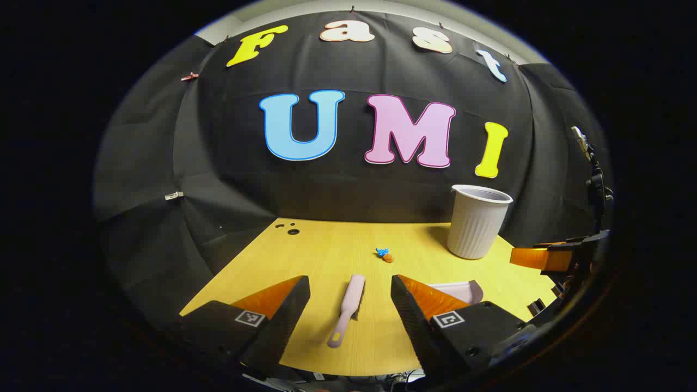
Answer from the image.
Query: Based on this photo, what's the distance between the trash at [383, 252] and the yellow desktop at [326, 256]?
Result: about 189 mm
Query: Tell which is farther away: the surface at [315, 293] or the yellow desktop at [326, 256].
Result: the yellow desktop at [326, 256]
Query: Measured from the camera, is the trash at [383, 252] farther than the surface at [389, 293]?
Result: yes
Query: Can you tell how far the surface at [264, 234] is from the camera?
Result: about 688 mm
